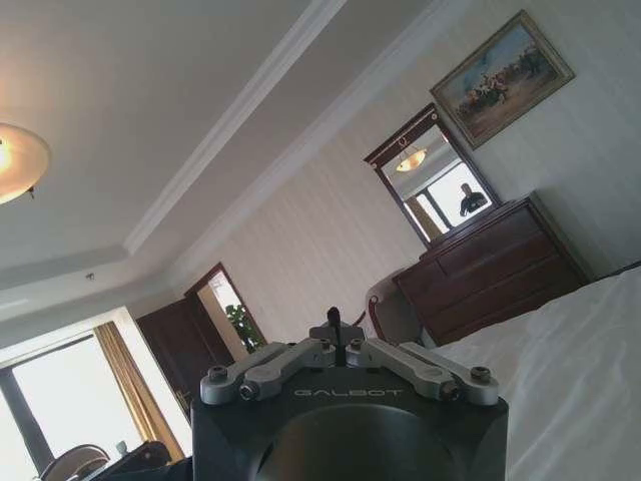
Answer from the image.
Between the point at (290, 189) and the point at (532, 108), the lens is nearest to the point at (532, 108).
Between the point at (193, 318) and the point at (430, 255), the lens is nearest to the point at (430, 255).
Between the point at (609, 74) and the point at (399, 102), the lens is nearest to the point at (609, 74).
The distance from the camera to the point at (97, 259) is 3.80 meters.
